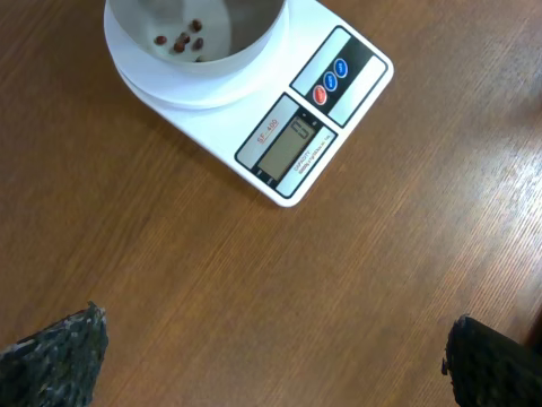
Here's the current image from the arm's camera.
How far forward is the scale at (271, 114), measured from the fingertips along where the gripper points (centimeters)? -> 22.2
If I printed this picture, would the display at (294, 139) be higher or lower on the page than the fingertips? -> higher
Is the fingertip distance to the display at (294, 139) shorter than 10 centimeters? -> no
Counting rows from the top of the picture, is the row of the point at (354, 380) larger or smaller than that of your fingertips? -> larger
